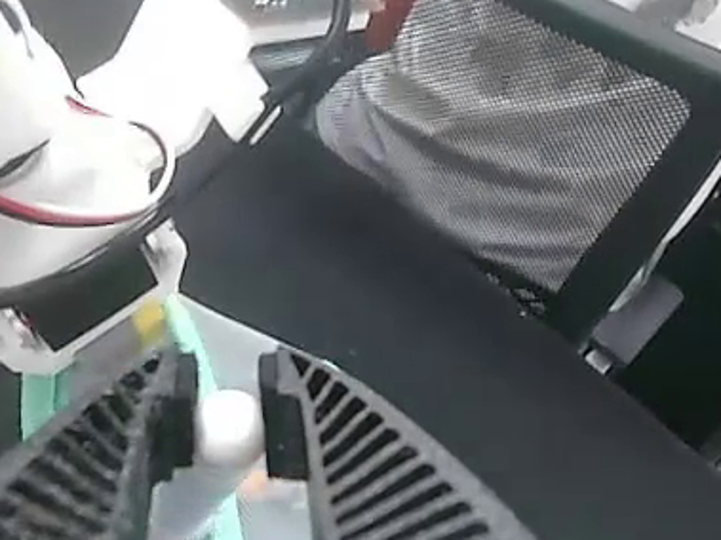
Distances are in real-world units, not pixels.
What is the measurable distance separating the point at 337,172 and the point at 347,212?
0.141 ft

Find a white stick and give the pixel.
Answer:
[223,466]

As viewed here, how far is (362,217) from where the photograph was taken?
55.2cm

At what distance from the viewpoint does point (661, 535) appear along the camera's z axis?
0.449 metres

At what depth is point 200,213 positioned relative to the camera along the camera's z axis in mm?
488

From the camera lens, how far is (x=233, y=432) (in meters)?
0.128

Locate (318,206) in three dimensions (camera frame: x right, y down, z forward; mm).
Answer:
(-26, -40, 542)

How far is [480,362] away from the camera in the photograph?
49.1 centimetres

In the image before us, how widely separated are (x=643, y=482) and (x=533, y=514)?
8.2 centimetres

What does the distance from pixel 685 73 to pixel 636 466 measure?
25.8 centimetres

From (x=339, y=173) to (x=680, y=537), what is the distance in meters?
0.290

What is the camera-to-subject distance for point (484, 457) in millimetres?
437

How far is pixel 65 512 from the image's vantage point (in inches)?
3.62

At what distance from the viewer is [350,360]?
450 millimetres

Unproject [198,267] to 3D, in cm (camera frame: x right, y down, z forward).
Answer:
(-8.6, -0.1, 45.4)
